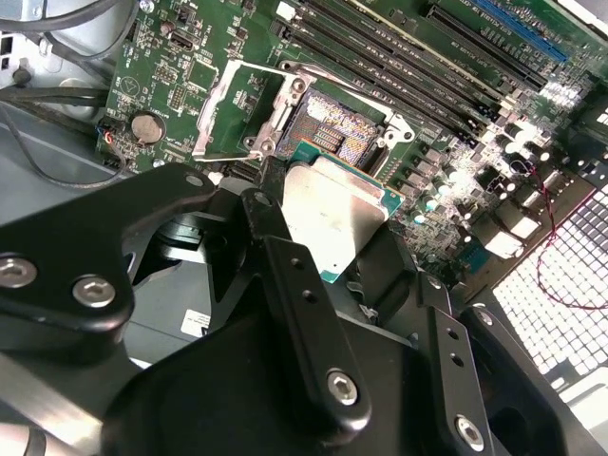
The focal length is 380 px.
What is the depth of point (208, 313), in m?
0.22
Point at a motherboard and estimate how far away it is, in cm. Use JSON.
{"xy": [442, 99], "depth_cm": 24.4}
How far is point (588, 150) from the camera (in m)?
0.25
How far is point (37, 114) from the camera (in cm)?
26.8
